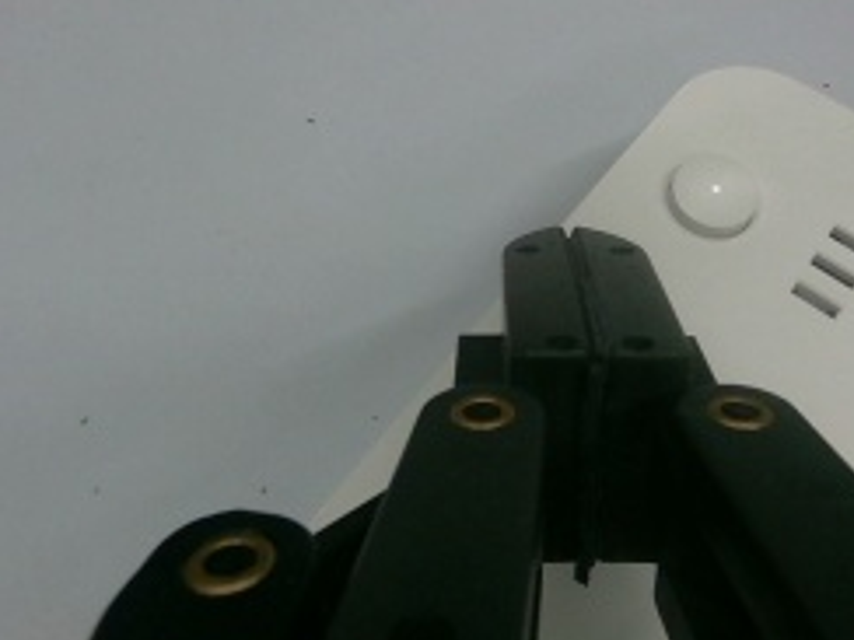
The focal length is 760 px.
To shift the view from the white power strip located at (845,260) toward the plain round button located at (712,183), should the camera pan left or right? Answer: left
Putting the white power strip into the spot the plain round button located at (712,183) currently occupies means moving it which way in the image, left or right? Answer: left
